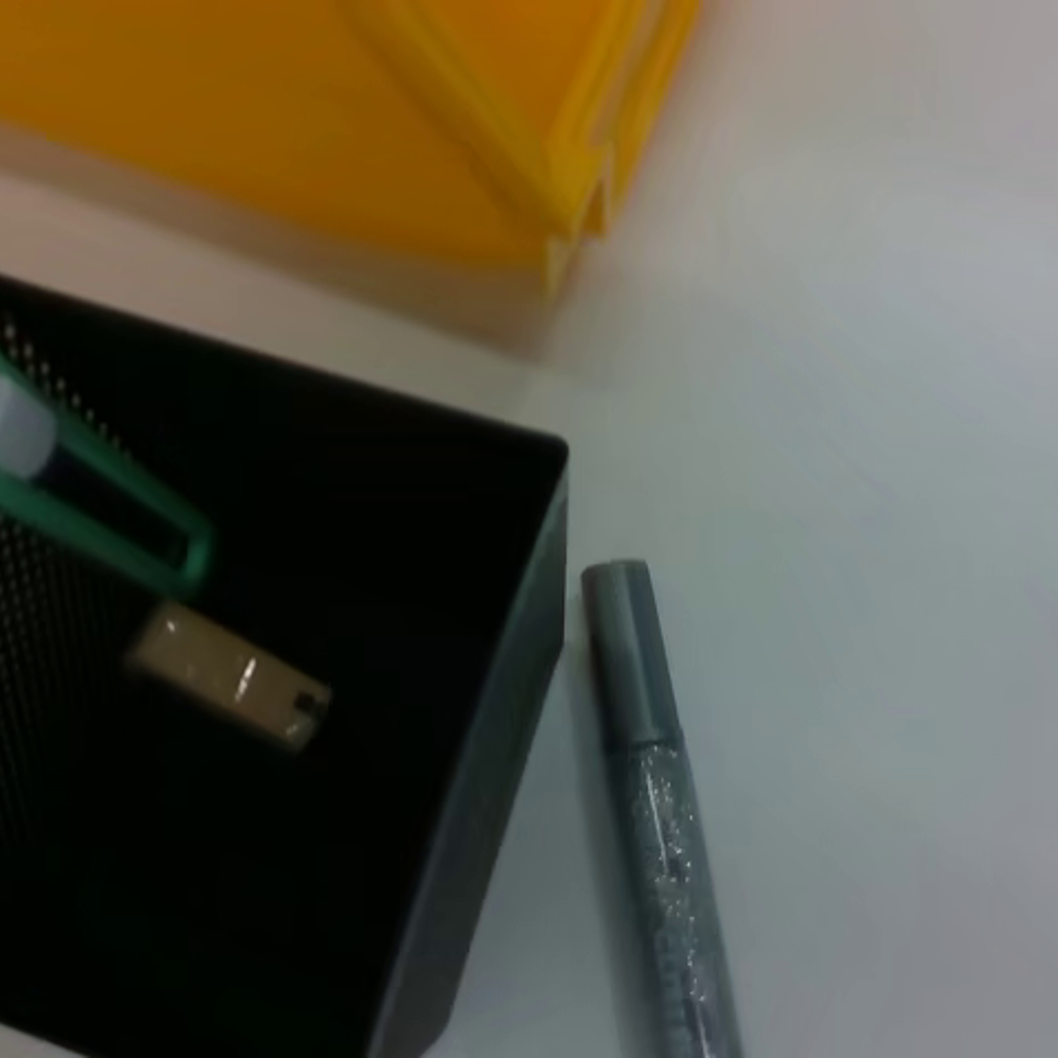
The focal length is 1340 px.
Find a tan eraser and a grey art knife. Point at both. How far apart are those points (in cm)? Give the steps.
Tan eraser: at (230, 673), depth ≈ 21.7 cm
Grey art knife: at (657, 794), depth ≈ 22.4 cm
Gap in the image plane ≈ 7.3 cm
Depth gap = 22.4 - 21.7 = 0.7 cm
Total distance = √(gap in the image plane² + depth gap²) = √(7.3² + 0.7²) = 7.3 cm
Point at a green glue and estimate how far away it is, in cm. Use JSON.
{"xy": [5, 450], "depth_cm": 16.6}
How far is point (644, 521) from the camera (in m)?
0.245
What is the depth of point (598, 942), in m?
0.225
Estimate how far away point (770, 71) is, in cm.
26.7
